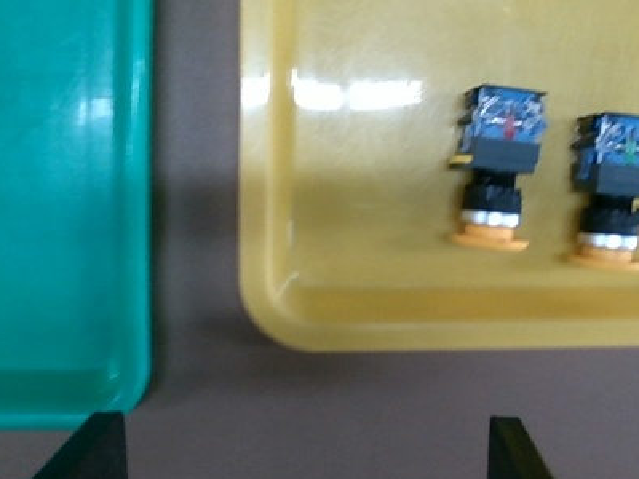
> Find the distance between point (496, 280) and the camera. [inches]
12.9
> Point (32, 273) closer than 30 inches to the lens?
Yep
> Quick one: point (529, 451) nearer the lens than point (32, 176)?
Yep
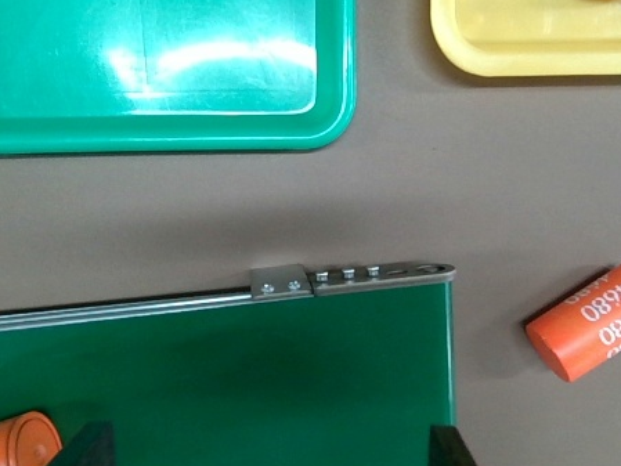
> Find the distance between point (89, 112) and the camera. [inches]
13.0
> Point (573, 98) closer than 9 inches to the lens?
Nope
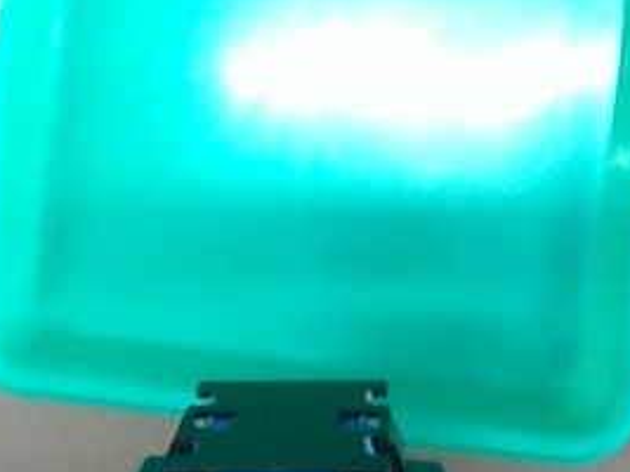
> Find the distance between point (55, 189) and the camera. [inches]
14.0
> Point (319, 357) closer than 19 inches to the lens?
Yep
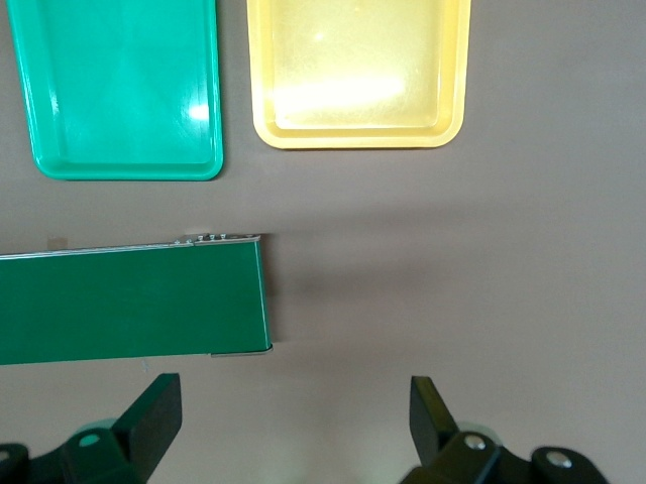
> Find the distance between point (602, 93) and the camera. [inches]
19.9
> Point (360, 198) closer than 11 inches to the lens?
Nope
